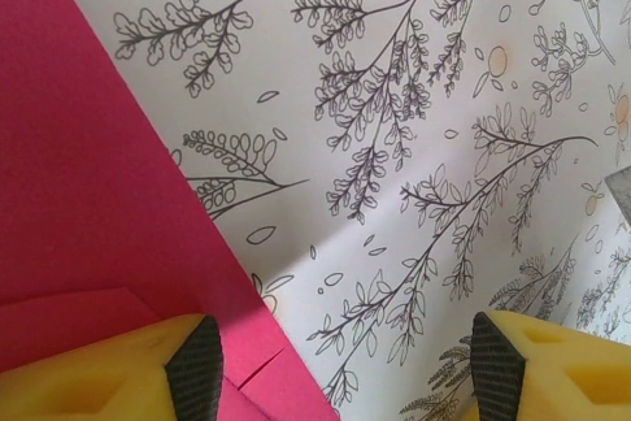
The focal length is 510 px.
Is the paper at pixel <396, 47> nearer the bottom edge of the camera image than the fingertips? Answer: no
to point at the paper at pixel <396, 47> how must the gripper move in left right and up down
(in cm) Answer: 1.2 to the right, 4.1 up
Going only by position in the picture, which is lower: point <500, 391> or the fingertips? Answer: point <500, 391>
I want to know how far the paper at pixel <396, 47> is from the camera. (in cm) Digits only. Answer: 11.9
